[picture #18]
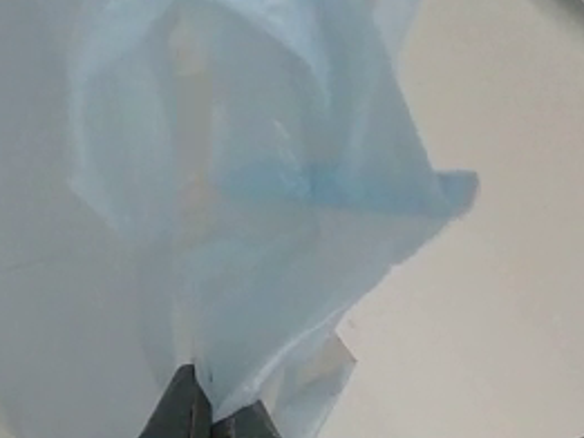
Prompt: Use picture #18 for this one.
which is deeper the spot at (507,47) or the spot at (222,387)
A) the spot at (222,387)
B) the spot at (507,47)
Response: B

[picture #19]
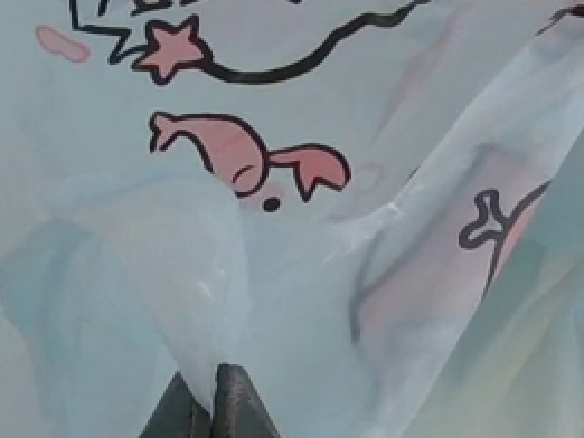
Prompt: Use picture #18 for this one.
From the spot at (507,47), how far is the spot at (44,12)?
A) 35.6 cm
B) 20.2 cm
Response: B

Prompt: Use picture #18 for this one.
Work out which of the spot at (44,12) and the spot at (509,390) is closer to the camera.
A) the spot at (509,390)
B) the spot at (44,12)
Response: B

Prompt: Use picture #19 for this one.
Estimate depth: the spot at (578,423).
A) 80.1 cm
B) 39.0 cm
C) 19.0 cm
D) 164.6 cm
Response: B

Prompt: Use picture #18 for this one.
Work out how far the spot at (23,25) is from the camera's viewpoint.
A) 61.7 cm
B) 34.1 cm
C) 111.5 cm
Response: B

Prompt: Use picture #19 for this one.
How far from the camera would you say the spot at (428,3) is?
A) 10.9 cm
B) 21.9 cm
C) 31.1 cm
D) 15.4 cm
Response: C

